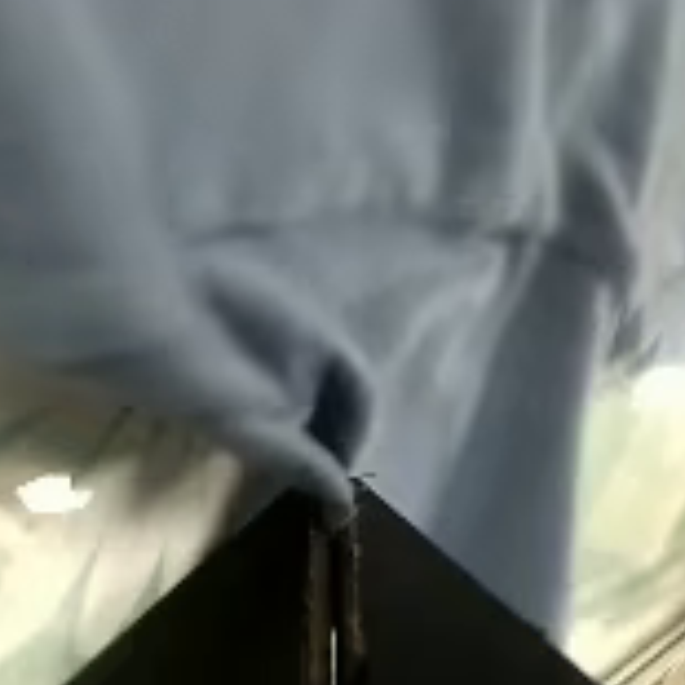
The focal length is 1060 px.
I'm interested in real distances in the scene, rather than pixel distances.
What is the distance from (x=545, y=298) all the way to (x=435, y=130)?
0.076 metres

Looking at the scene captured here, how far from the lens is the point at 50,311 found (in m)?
0.139

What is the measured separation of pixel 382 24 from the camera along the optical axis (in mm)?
176

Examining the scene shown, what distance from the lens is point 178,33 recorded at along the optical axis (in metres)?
0.143

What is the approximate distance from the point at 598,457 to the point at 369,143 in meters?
0.203

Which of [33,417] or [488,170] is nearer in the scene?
[33,417]

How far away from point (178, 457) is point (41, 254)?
0.049 meters

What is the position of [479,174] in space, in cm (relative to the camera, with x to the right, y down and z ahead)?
(2.8, -3.4, 21.4)

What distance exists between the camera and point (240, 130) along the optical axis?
0.160 metres

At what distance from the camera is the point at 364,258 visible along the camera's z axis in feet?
0.645

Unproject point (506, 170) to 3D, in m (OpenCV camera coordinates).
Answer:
(0.034, -0.035, 0.218)

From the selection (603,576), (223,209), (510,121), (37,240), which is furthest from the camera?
(603,576)

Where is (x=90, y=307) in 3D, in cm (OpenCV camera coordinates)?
(-3.4, -0.5, 14.3)

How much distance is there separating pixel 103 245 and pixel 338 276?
59 millimetres

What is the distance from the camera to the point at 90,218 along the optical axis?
138 mm

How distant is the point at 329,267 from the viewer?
0.189 m

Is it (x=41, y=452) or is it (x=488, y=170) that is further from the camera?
(x=488, y=170)

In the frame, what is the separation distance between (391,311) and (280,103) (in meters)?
0.057

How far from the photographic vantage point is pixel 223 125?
157mm

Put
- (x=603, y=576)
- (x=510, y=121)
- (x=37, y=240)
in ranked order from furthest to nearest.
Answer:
(x=603, y=576) → (x=510, y=121) → (x=37, y=240)

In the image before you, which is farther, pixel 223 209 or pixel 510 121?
pixel 510 121

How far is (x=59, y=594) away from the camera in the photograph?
0.164 metres

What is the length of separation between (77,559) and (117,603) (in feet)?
0.052
